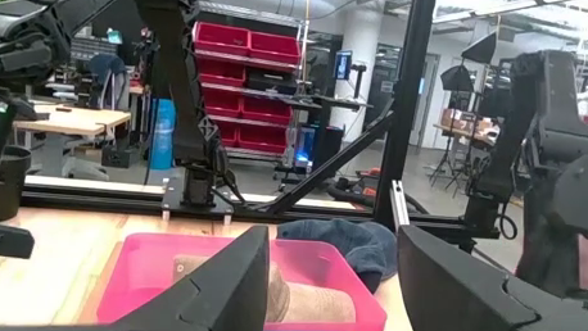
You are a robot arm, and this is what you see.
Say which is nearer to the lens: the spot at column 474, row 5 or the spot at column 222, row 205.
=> The spot at column 222, row 205 sits closer.
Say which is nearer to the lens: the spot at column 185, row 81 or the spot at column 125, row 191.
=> The spot at column 185, row 81 sits closer.
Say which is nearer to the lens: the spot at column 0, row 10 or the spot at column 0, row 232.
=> The spot at column 0, row 232 sits closer.
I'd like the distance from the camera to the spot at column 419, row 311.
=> Around 8.9 centimetres.
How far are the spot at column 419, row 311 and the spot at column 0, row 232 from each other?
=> About 31.1 centimetres apart.
